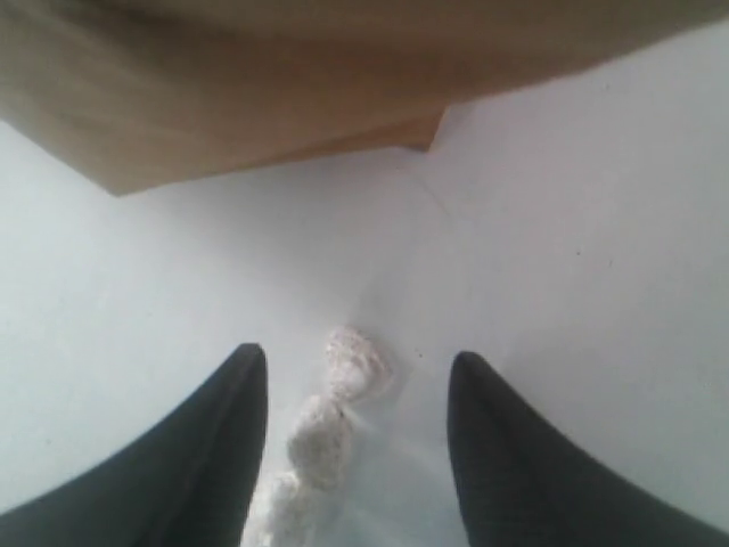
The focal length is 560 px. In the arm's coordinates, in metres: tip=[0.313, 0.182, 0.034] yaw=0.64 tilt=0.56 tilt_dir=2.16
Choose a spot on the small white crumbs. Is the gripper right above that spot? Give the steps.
Small white crumbs: at (324, 429)
Where the gripper would land: (356, 393)
Offset right in the image ≈ -0.007 m
Offset up in the image ≈ -0.008 m
Image right, in the arm's axes = (cos(yaw), sin(yaw)) = (cos(0.64), sin(0.64)) = (0.802, 0.597)
Image up, in the arm's axes = (-sin(yaw), cos(yaw)) = (-0.597, 0.802)
Move = offset right * image right + offset up * image up = -0.007 * (0.802, 0.597) + (-0.008) * (-0.597, 0.802) = (-0.001, -0.011) m
New position = tip + move = (0.313, 0.182) + (-0.001, -0.011) = (0.312, 0.171) m
Distance to move = sqrt((-0.001)^2 + (-0.011)^2) = 0.011 m
Lined up (within 0.02 m)? 0.011 < 0.02, so yes
